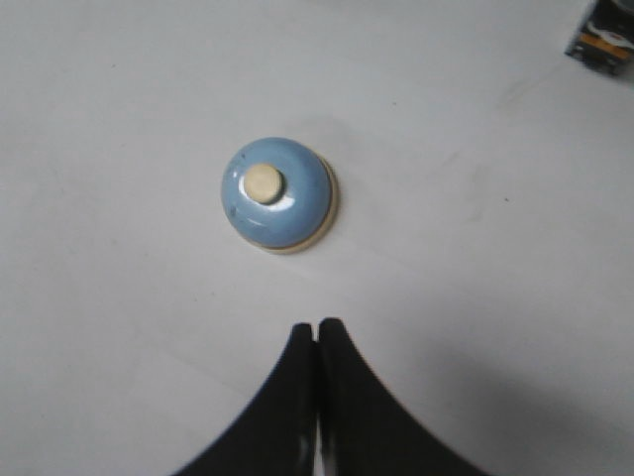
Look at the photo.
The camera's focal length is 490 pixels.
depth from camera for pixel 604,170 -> 26.1 cm.
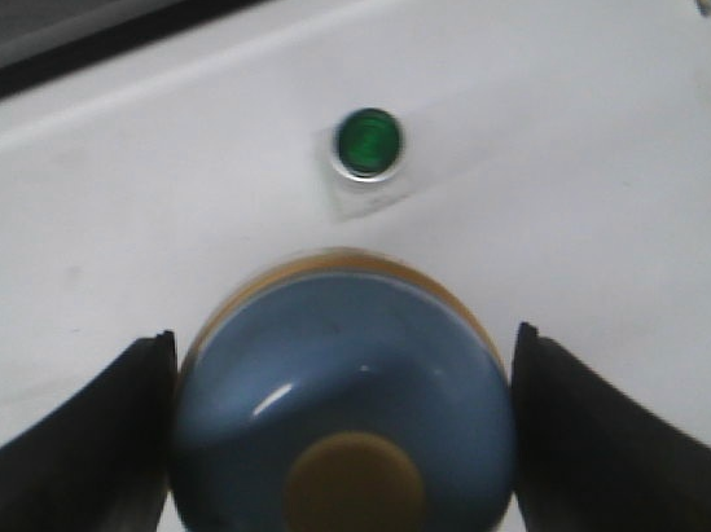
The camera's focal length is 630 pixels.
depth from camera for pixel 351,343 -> 9.2 cm.
